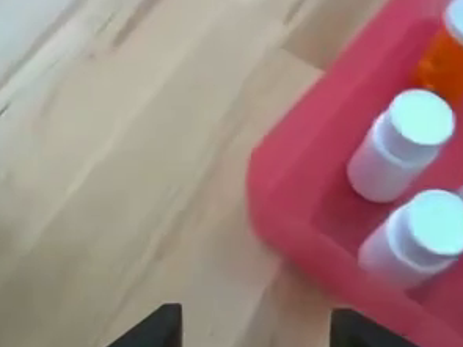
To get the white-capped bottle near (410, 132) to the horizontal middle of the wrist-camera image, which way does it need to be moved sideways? left
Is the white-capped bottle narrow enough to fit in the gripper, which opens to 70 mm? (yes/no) Yes.
